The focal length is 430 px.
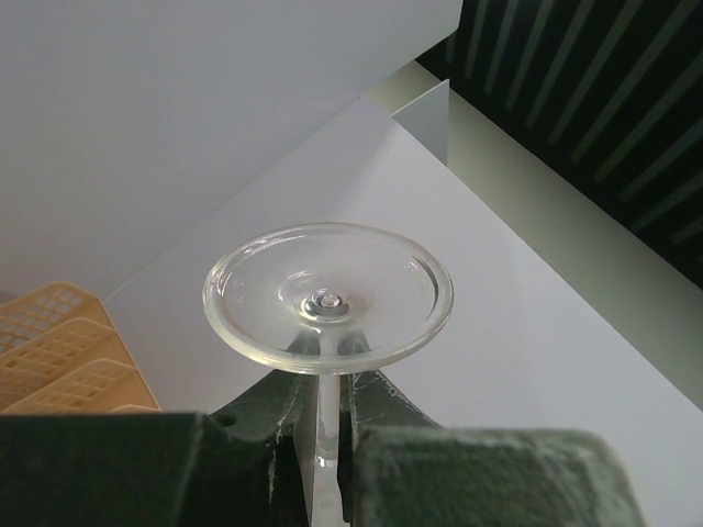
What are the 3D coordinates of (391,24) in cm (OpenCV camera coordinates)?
(6.7, -47.3, 82.7)

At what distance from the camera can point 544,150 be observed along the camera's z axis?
2230mm

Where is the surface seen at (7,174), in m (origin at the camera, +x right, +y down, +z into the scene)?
(-0.445, -0.119, 0.537)

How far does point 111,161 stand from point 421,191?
52.7 cm

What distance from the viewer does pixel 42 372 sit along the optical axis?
619 mm

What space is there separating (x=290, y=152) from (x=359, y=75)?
21.1cm

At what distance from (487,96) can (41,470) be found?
254.2 centimetres

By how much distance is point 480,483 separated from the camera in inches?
1.25

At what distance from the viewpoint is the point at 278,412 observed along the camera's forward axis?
79mm

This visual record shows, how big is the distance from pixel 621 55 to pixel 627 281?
1017mm

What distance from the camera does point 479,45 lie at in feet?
6.860

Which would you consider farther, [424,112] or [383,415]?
[424,112]

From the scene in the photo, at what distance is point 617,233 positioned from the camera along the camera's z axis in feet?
6.944

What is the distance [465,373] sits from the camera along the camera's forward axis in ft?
2.395

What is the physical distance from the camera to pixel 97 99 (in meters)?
0.548

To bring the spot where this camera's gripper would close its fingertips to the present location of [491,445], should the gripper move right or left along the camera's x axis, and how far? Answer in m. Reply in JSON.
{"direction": "right", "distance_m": 0.019}

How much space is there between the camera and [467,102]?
7.961 ft

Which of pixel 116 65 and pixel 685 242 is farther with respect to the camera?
pixel 685 242

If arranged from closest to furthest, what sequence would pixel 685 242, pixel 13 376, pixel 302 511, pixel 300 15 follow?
1. pixel 302 511
2. pixel 13 376
3. pixel 300 15
4. pixel 685 242

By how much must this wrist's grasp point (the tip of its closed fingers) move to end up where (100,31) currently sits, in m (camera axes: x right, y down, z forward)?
(-0.293, -0.302, 0.347)

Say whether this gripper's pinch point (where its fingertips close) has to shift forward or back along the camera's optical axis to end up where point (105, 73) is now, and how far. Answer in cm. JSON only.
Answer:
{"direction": "forward", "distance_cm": 38.4}

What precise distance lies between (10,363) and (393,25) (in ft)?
2.803

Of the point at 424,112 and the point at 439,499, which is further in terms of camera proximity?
the point at 424,112

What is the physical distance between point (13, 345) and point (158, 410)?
260mm

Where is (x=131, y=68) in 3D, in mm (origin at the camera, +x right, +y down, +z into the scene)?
(-294, -259, 550)

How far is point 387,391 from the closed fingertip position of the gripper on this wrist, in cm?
5.9

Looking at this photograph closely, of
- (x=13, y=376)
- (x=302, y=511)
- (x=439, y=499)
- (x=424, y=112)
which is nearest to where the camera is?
(x=439, y=499)
